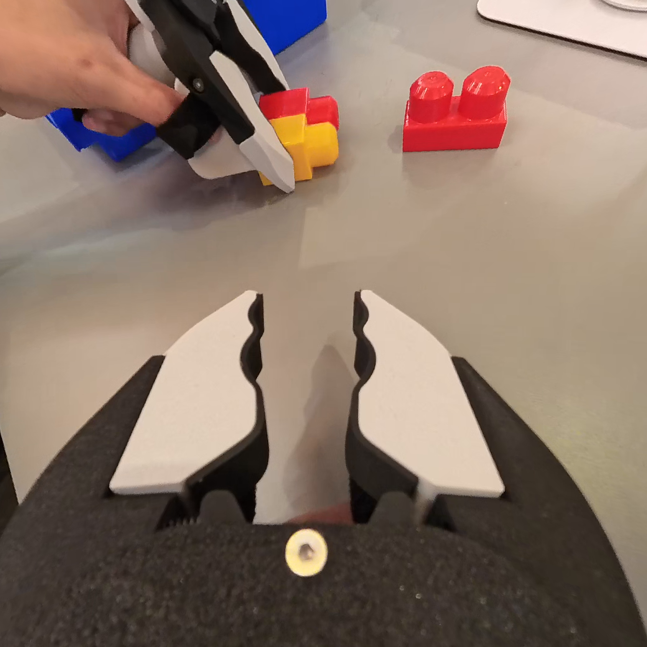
Measured from the camera, is the grey table located at 474,266 farther than the yellow block located at 309,149? Answer: No
Between the red two-stud block located at 454,114 and the surface at 413,468, what's closest to the camera? Answer: surface at 413,468
Along the viewing direction, how far away is the surface at 28,424 in cm? Digits only. Answer: 19.8
Please compute the straight-line distance between the yellow block located at 309,149 and the red two-stud block located at 454,114. Answer in cm. Digits only. Answer: 9.9
Pick the nearer of the surface at 287,188 and the surface at 21,232. Answer: surface at 287,188
So is the surface at 396,225 further from the camera than 30 cm, would you say? Answer: No
